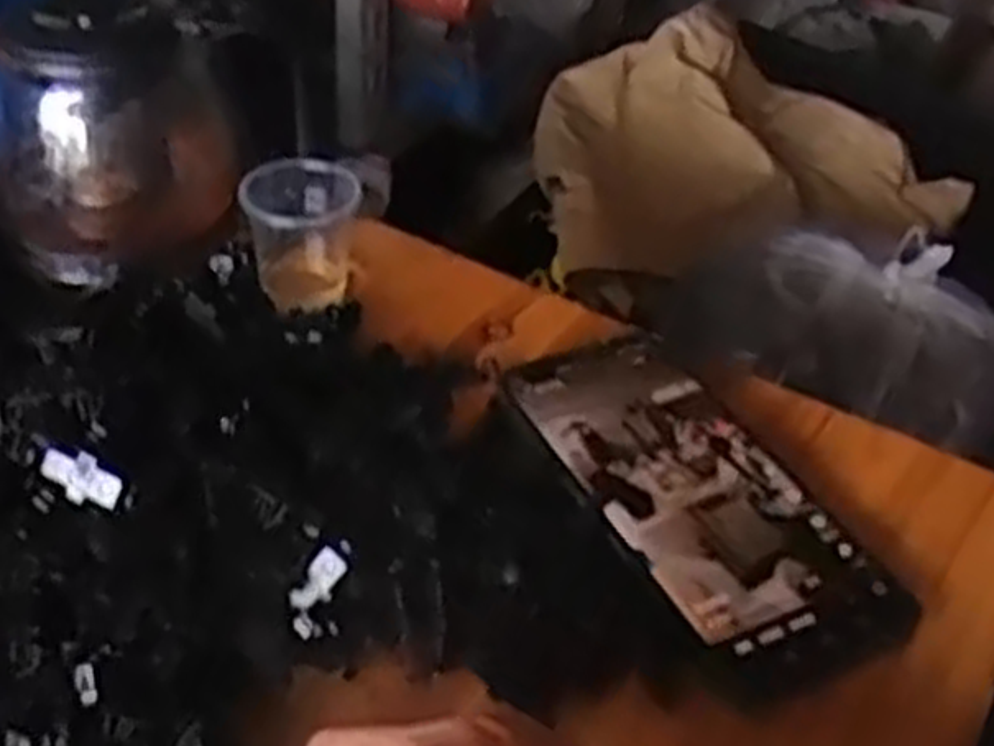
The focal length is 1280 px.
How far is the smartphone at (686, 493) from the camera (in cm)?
45.8
